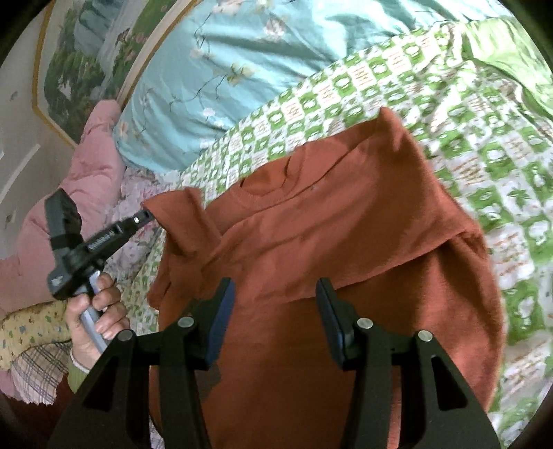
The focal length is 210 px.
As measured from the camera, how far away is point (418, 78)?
0.746 feet

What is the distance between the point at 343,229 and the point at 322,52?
36.3 cm

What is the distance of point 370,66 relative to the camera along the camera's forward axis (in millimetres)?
278

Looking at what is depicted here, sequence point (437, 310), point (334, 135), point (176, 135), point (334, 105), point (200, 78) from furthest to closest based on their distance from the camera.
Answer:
point (176, 135)
point (200, 78)
point (334, 105)
point (334, 135)
point (437, 310)

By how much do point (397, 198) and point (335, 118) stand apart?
22.6 cm

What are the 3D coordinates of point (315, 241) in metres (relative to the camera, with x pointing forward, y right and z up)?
(0.237, 0.046, -0.016)

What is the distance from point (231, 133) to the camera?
0.494 metres

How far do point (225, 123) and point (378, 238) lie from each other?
0.492m

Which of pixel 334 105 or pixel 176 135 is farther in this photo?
pixel 176 135

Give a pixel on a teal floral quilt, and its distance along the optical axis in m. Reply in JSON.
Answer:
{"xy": [242, 69], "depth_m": 0.374}

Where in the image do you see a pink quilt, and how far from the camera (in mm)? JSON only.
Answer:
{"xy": [93, 180], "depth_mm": 565}

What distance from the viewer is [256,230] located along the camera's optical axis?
314 mm

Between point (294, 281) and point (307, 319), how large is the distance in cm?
4.7

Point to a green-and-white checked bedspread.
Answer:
(484,145)

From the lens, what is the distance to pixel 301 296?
0.690ft

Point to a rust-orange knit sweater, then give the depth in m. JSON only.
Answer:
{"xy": [346, 242], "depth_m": 0.205}

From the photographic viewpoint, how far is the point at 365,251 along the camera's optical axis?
178 mm

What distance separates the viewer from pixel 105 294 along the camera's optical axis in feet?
0.578

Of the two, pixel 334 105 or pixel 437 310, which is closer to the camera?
pixel 437 310

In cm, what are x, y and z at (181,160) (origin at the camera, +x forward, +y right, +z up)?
(63.6, -30.7, 22.3)

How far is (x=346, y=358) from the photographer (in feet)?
0.211
